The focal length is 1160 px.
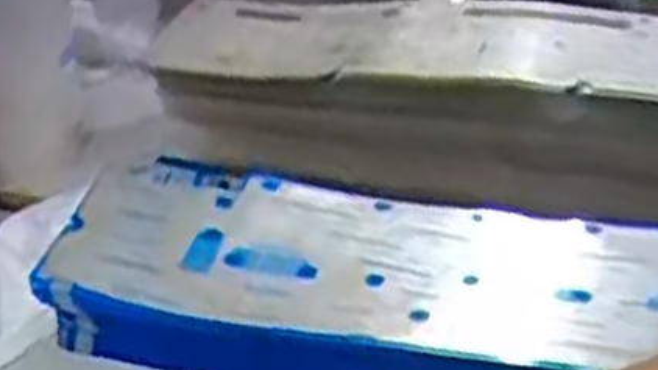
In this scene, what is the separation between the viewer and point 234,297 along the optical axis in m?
0.59

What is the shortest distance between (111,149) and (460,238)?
0.33 meters

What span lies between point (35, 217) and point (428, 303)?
267 mm

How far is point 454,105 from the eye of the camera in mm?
689

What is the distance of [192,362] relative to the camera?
1.988 ft

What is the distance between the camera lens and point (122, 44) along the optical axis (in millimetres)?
938

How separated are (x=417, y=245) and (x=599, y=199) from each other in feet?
0.45

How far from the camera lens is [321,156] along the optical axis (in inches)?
29.76

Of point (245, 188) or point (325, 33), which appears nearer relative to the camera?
point (245, 188)

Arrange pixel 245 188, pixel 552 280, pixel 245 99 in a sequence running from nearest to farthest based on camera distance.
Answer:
pixel 552 280 < pixel 245 188 < pixel 245 99

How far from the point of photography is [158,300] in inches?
23.18

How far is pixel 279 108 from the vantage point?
73.5 centimetres

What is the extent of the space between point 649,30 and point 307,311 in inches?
12.14

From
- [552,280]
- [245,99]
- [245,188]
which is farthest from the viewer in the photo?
[245,99]

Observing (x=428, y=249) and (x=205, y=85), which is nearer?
(x=428, y=249)

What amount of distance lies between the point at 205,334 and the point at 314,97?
19.2cm

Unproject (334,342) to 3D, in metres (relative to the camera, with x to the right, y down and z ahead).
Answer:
(0.003, 0.077, 0.566)

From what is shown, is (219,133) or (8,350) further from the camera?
(219,133)

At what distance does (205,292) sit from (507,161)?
21.5cm

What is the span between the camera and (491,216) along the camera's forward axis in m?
0.64

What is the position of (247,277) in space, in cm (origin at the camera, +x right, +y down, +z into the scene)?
(-4.3, 4.8, 60.6)

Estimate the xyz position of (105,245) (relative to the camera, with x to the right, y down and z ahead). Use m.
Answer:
(-0.123, 0.033, 0.631)

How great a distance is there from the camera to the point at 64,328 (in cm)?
63.8
